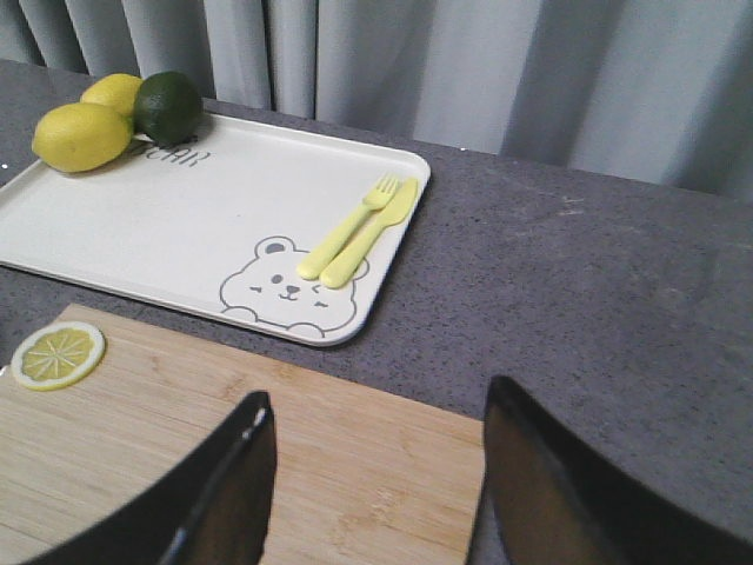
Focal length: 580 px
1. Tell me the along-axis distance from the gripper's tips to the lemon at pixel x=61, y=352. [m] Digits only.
0.26
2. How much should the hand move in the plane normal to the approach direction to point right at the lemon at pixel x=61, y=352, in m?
left 0.22 / down 0.12
